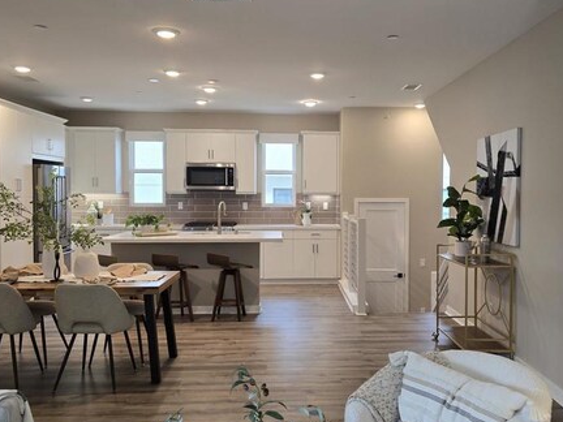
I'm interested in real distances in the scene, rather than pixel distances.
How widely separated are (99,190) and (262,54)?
448 centimetres

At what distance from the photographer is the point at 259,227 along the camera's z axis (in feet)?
27.2

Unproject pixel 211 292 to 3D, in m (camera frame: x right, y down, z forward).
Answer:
(-0.79, 0.93, 6.04)

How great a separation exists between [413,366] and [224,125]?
6743 mm

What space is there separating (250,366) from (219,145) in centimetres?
464

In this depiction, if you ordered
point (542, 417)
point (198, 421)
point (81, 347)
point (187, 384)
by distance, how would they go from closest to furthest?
point (542, 417) → point (198, 421) → point (187, 384) → point (81, 347)

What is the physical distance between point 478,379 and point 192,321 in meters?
4.08

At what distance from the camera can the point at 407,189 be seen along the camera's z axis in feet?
24.8

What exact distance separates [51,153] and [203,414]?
478 centimetres

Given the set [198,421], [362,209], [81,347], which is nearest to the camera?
[198,421]

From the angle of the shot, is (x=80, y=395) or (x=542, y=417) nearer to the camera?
(x=542, y=417)

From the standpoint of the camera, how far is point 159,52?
187 inches

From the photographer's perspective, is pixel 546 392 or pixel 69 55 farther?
pixel 69 55

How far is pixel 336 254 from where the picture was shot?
318 inches

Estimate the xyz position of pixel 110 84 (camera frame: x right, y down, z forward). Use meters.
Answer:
(-1.98, -1.47, 6.23)

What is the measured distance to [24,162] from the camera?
6.25 metres

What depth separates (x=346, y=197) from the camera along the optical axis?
7602 mm

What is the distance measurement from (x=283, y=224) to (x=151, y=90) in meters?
3.00

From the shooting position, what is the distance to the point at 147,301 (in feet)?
12.6

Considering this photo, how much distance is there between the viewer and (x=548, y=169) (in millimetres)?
3523

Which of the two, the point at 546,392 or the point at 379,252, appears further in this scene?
the point at 379,252

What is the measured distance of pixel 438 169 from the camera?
7.55m

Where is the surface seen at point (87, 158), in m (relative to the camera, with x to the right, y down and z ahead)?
(-2.92, -0.80, 8.15)
